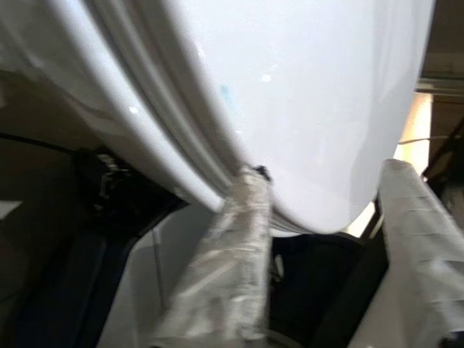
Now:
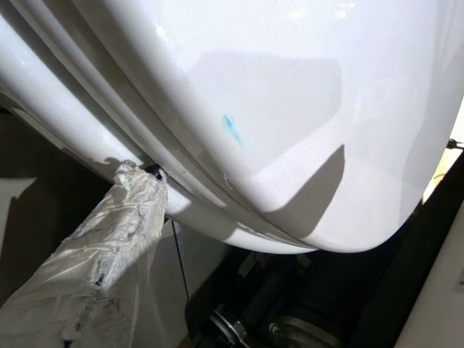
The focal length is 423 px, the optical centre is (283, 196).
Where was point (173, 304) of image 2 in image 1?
[149, 313]
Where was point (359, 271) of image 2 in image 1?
[321, 286]
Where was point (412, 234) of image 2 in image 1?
[367, 251]
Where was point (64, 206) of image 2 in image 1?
[44, 230]
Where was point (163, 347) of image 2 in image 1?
out of view
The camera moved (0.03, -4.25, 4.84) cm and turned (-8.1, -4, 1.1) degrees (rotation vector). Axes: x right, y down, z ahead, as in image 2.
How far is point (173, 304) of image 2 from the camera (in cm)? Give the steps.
Match in image 1: (149, 313)
Lens distortion: small
Without the rotation = (149, 313) rotated by (8.1, 4, -1.1) degrees = (186, 251)
Shift in y = 251 - 304 = -53 px
Pixels from centre = 251 - 196 = 55 px
Depth = (focal length · move down - pixels from centre · move ahead) / shift = (423 · (-4.25) - 55 · 4.84) / (-53) = (-1797.75 - 266.2) / (-53) = -2063.95 / (-53) = 38.9 cm
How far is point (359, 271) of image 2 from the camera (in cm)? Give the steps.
Match in image 1: (321, 286)
Lens distortion: small
Without the rotation = (321, 286) rotated by (8.1, 4, -1.1) degrees = (351, 224)
Shift in y = 224 - 271 = -47 px
Pixels from centre = 224 - 196 = 28 px
Depth = (focal length · move down - pixels from centre · move ahead) / shift = (423 · (-4.25) - 28 · 4.84) / (-47) = (-1797.75 - 135.52) / (-47) = -1933.27 / (-47) = 41.1 cm
